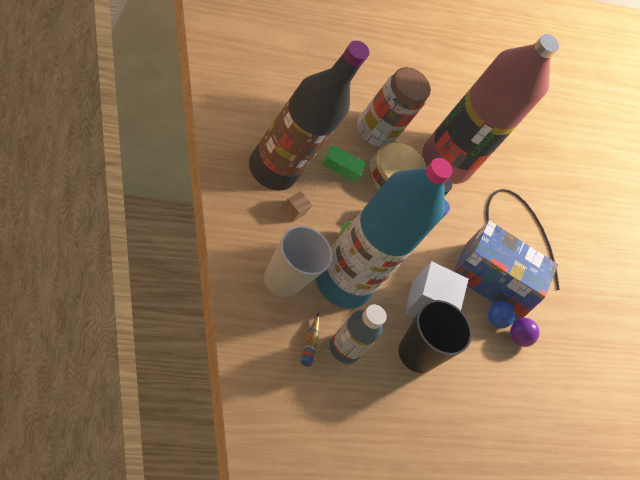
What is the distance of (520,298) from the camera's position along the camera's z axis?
2.54 metres

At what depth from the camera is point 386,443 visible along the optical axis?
2373 mm

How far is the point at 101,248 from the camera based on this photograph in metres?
2.06

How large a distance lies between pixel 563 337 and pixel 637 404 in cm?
14.7

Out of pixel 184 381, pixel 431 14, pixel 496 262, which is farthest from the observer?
pixel 184 381

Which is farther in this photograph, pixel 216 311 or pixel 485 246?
pixel 485 246

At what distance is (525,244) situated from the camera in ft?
8.37

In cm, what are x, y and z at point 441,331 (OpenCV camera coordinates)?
(17.1, 12.9, 245.9)

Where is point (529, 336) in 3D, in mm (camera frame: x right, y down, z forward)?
(302, 139, 2518)

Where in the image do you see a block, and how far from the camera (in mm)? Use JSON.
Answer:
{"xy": [296, 206], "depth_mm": 2476}

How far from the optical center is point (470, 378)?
8.152 feet

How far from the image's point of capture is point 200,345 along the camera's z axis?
3.27m

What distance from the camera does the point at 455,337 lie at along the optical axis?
2.44 meters

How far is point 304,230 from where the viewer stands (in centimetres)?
238.9

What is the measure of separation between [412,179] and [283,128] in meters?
0.24

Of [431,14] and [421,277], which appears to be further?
[431,14]

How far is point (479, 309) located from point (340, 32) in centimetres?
49.6

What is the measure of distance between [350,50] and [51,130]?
0.41m
